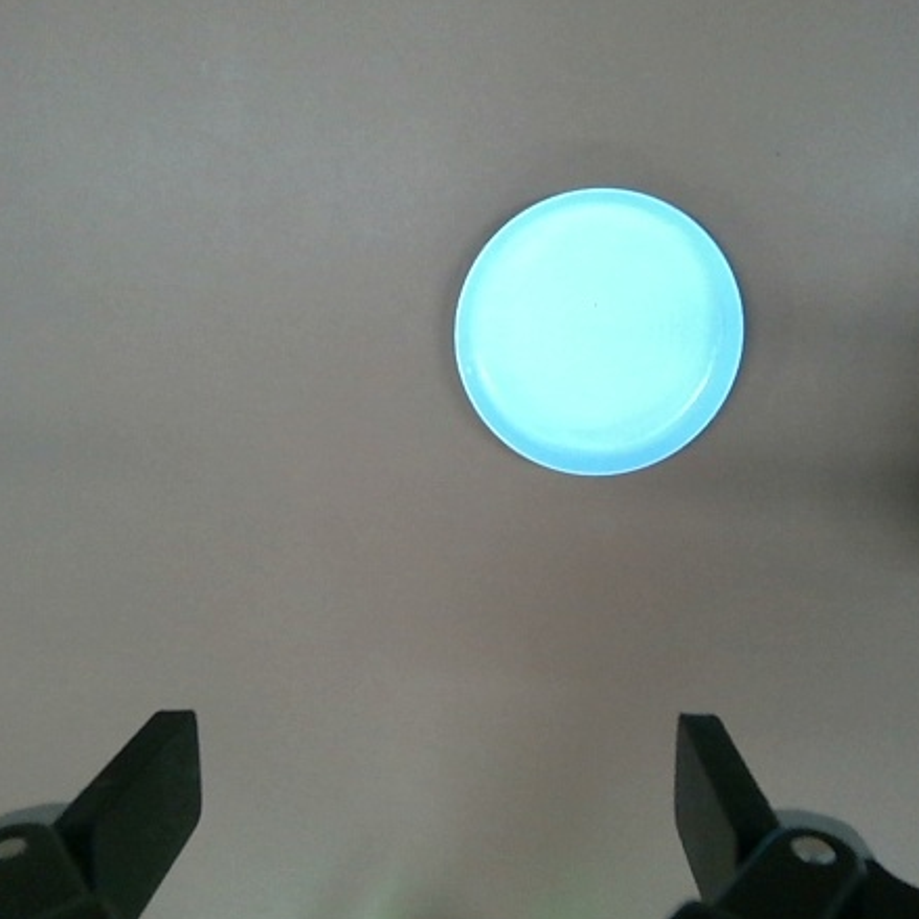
### Any idea how wide the blue plate is, in m?
0.185 m

### How far into the scene is the blue plate, counting from the camera, in m?
0.532 m

